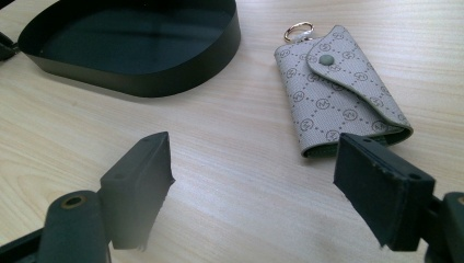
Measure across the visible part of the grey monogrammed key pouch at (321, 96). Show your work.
Physical size ≈ 6.0 cm
Endpoints: (290, 105), (381, 80)
Apparent size = √((381 − 290)² + (105 − 80)²) = 94 px
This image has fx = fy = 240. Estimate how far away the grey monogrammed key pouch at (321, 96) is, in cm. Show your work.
Distance from the camera = focal length × physical size / apparent size = 240 × 6.0 / 94 = 15.3 cm
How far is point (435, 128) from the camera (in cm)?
15.6
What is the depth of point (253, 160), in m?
0.167
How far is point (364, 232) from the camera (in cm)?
12.9
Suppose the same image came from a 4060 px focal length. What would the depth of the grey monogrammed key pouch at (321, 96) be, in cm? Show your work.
Distance from the camera = focal length × physical size / apparent size = 4060 × 6.0 / 94 = 259.1 cm
